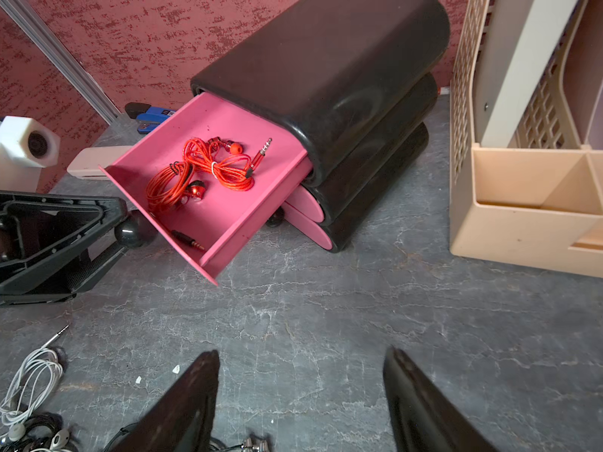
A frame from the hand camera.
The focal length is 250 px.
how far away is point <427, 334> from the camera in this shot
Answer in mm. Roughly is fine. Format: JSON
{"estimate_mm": 257}

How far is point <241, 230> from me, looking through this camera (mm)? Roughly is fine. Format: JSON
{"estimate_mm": 180}

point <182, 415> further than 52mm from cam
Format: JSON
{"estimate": true}

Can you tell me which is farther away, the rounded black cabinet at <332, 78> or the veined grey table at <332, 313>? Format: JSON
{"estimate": "veined grey table"}

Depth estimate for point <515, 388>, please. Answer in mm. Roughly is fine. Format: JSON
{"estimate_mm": 222}

